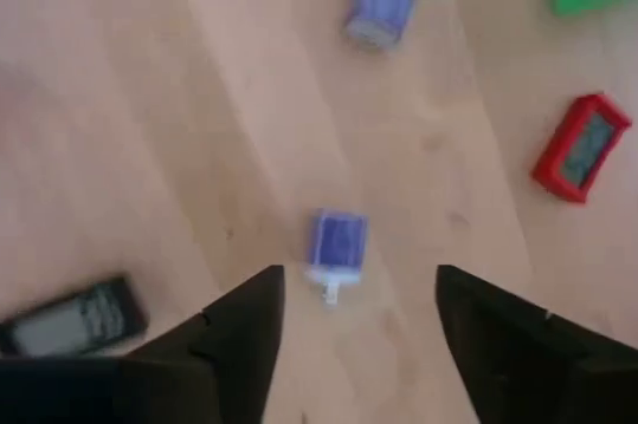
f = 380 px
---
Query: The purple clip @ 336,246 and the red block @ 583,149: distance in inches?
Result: 6.9 inches
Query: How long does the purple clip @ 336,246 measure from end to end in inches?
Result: 2.1 inches
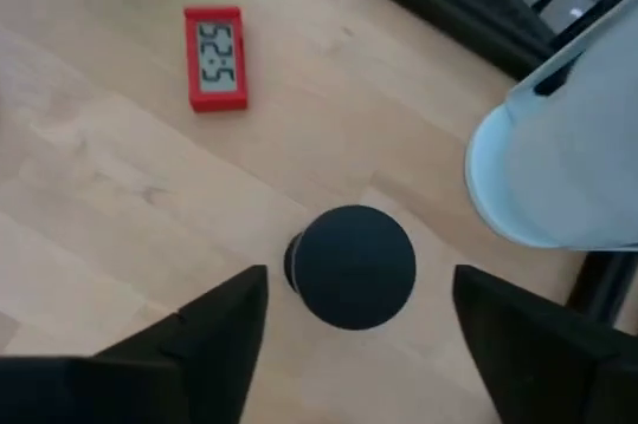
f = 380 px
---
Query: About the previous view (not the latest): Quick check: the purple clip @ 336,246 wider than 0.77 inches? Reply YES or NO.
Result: YES
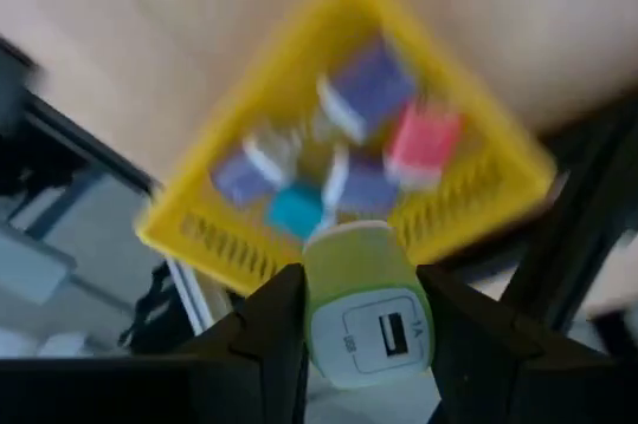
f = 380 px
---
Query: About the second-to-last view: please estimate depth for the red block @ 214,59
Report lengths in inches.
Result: 9.1 inches
